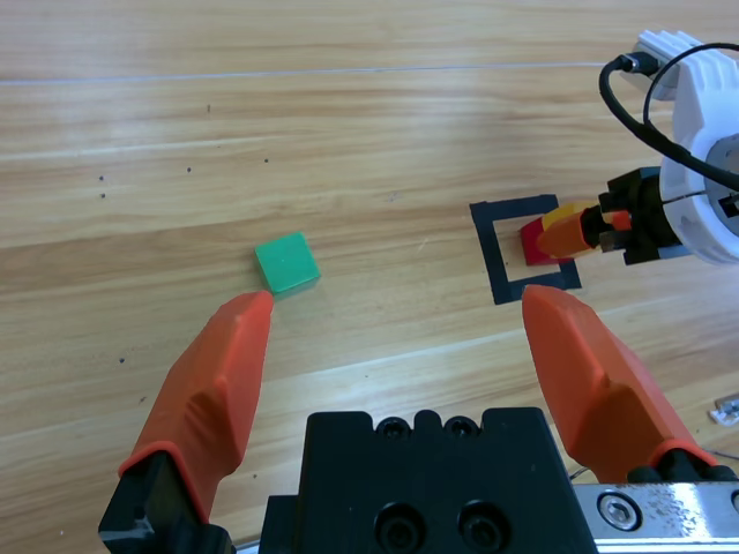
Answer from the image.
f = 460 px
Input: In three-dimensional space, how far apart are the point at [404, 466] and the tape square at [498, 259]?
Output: Roughly 15.6 inches.
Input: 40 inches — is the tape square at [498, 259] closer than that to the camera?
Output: Yes.
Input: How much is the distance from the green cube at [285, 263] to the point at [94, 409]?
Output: Roughly 7.1 inches.
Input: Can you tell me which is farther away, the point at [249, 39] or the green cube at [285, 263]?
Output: The point at [249, 39].
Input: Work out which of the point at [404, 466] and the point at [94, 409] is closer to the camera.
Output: The point at [404, 466].
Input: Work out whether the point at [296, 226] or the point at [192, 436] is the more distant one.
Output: The point at [296, 226].
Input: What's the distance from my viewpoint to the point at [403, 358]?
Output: Roughly 15.8 inches.
